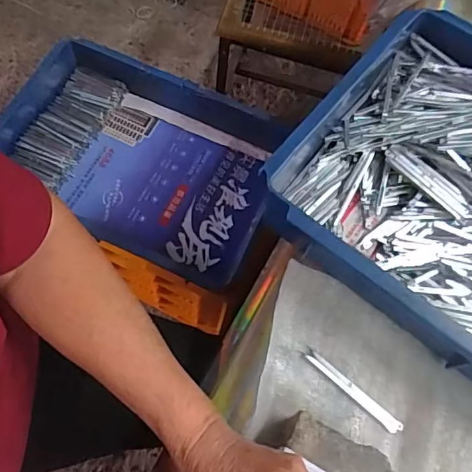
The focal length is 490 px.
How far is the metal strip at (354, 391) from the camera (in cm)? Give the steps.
Edges: (304, 352), (400, 432)
Real size ≈ 10.5 cm
Apparent size = sqrt((400 - 304)^2 + (432 - 352)^2) = 125 px
Distance from the camera = focal length * real size / apparent size = 490 * 10.5 / 125 = 41.2 cm
